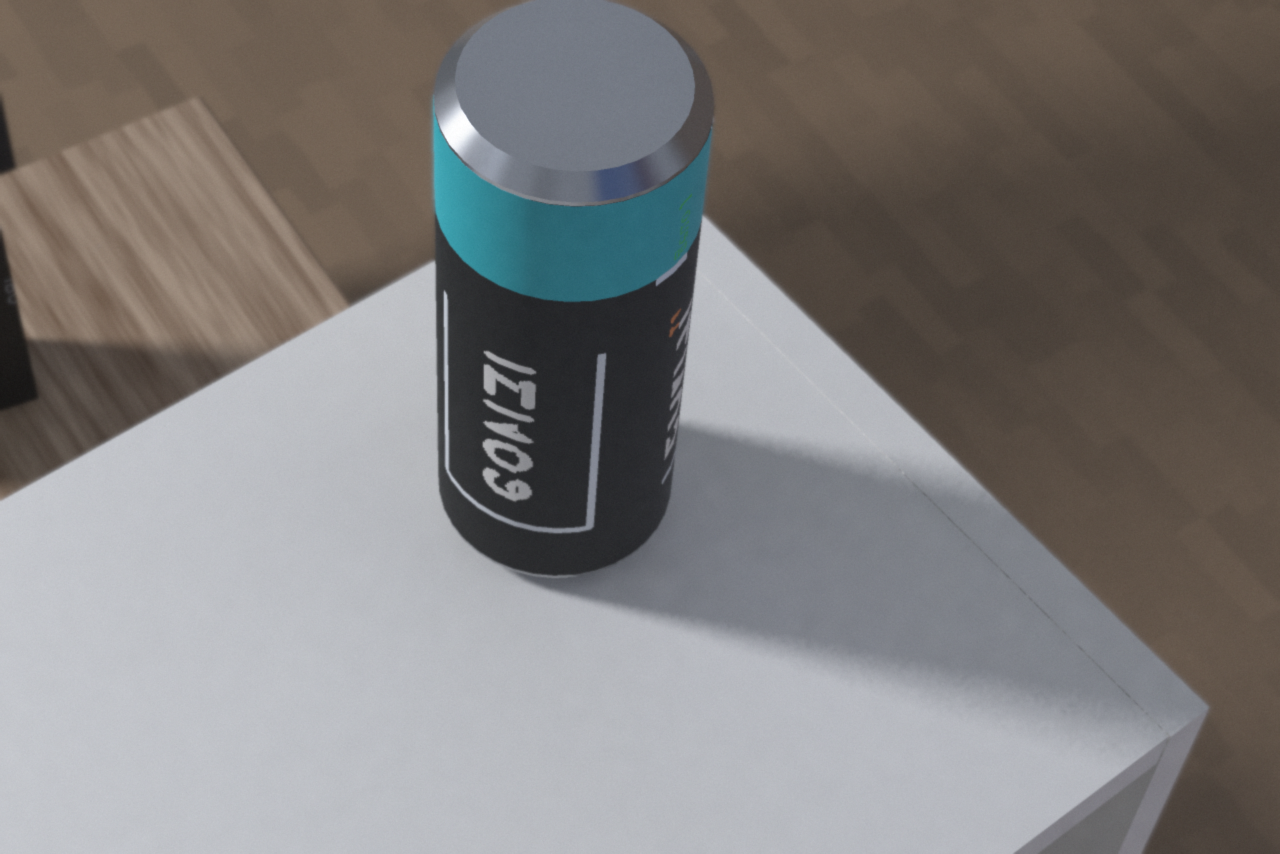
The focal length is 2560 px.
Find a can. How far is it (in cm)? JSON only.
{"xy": [564, 277], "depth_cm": 48.5}
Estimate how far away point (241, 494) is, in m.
0.582
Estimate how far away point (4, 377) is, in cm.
104.6
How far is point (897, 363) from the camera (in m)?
1.884
